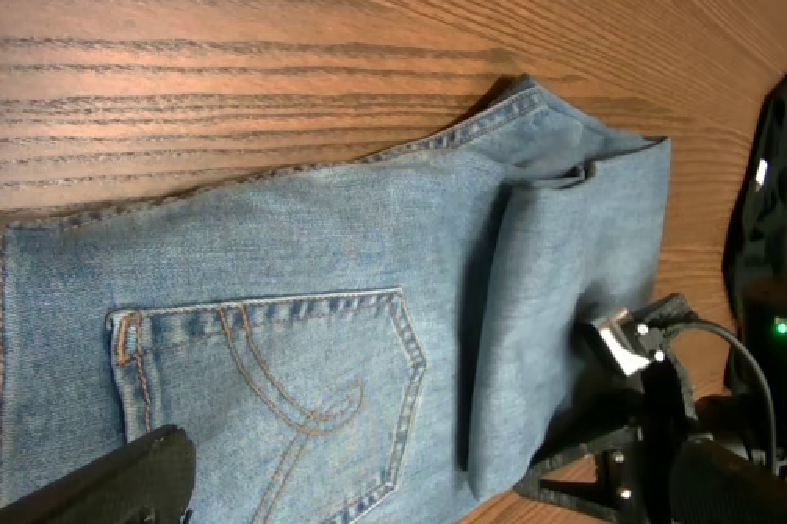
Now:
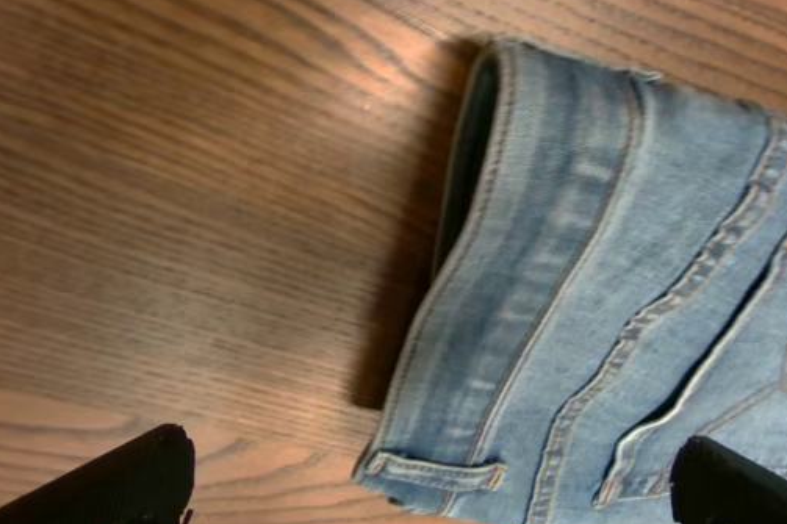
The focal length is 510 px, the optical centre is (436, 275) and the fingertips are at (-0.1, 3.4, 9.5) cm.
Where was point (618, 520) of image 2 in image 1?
out of view
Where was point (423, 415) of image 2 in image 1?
out of view
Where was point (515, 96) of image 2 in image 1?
out of view
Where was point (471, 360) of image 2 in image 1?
out of view
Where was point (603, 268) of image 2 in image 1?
out of view
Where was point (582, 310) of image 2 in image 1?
out of view
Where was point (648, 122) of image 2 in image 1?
out of view
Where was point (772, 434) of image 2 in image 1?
[346, 469]
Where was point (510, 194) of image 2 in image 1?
out of view
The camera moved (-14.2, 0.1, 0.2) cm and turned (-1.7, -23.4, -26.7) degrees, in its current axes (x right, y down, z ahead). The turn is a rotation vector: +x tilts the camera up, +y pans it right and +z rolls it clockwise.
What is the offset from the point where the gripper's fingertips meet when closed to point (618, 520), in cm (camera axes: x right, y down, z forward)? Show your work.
In image 1: out of view, so can't triangulate
Depth by eye: about 22.9 cm
Right of the camera: about 8.3 cm
Down from the camera: about 11.1 cm
Offset = (right, down, depth) - fingertips = (8.3, 11.1, 22.9) - (-0.1, 3.4, 9.5) = (8.4, 7.7, 13.4) cm
Would the fingertips close on that exact spot? no
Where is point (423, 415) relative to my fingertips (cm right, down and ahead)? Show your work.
In image 1: out of view, so can't triangulate
Depth by eye: about 16.6 cm
Right of the camera = (x - centre x) * depth / focal length = (423 - 436) * 16.6 / 510 = -0.4 cm
Down from the camera = (y - centre y) * depth / focal length = (415 - 275) * 16.6 / 510 = 4.6 cm
Offset = (right, down, depth) - fingertips = (-0.4, 4.6, 16.6) - (-0.1, 3.4, 9.5) = (-0.3, 1.2, 7.1) cm
Would the fingertips close on that exact spot? no
